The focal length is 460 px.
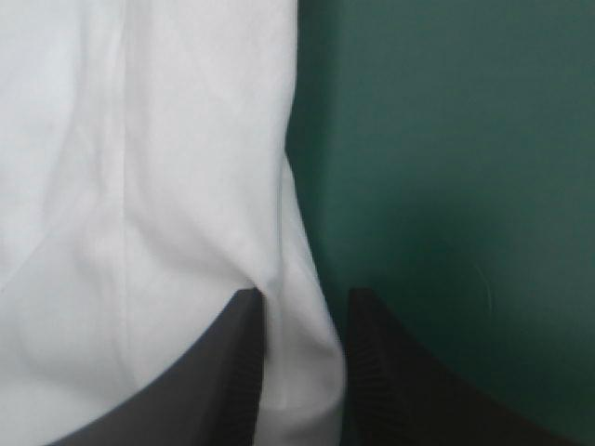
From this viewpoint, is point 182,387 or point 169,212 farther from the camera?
point 169,212

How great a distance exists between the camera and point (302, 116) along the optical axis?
145 mm

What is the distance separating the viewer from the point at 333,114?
14.2 cm

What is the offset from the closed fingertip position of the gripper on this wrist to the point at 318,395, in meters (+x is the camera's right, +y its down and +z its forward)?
(0.005, 0.023, 0.009)

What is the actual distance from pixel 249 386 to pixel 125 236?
70 mm

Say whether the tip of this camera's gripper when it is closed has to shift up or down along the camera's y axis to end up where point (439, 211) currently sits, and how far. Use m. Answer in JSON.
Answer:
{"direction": "up", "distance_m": 0.029}

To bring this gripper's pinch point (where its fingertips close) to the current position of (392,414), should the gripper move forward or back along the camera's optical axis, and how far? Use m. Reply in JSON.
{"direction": "back", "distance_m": 0.051}

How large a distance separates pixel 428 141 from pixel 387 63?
2.7cm

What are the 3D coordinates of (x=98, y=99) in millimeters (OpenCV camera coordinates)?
(-67, -34, 156)

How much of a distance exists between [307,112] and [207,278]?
59 millimetres

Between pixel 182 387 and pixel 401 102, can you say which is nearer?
pixel 182 387

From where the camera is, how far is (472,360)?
0.129 metres

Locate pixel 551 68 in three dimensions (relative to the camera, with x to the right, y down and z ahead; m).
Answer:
(0.069, -0.036, 0.126)

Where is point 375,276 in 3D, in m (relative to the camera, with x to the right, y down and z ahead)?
(0.023, 0.022, 0.137)

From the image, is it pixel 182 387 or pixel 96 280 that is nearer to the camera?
pixel 182 387

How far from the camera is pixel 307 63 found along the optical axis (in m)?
0.145

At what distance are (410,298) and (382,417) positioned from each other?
0.059 m

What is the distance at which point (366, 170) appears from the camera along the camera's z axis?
0.139 metres

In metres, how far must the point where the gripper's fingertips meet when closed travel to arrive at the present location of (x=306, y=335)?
0.009

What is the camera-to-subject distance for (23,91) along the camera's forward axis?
0.557ft

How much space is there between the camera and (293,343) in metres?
0.130

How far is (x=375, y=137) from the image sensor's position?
0.138m

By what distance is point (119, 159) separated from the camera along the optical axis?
14.9 cm

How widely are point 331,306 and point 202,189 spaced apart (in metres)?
0.053

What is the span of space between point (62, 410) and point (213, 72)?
0.410 feet
